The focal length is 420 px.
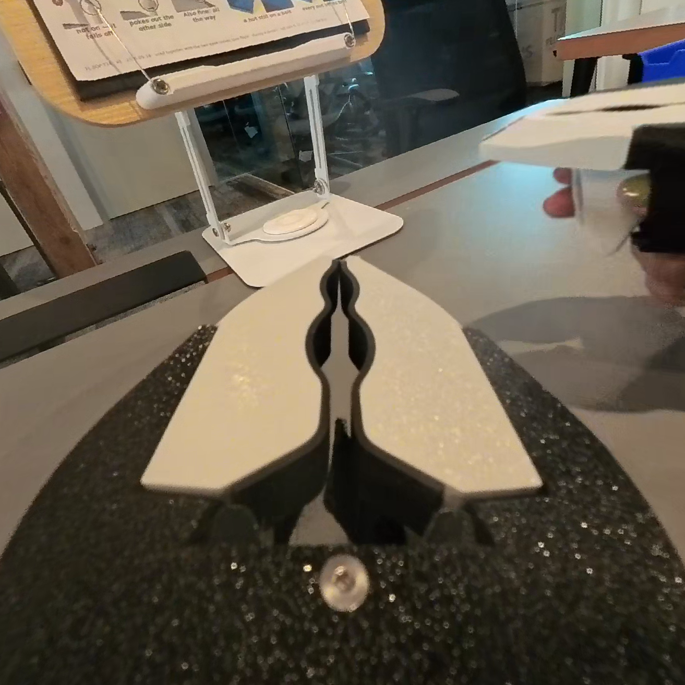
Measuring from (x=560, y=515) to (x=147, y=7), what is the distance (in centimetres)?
41.4

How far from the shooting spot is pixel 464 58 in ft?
3.615

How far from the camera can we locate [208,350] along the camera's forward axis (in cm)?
9.0

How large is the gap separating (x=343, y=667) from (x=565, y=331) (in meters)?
0.235

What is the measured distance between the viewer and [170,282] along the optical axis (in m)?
0.413

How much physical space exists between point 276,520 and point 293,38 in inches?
16.70

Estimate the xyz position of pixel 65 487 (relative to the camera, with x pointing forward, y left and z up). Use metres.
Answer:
(0.066, 0.042, -0.021)

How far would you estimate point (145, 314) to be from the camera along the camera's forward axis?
1.211 feet

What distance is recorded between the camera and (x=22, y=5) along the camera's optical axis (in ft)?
0.863

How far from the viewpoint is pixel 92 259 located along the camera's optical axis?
2.211m

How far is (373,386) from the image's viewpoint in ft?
0.272

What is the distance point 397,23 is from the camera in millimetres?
1027

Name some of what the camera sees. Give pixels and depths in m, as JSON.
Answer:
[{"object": "grey table", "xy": [516, 239], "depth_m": 0.338}, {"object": "black strip", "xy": [56, 320], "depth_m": 0.395}, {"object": "board stand", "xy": [305, 228], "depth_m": 0.433}]

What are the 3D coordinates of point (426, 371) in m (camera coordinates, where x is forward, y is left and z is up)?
(0.086, -0.017, -0.005)
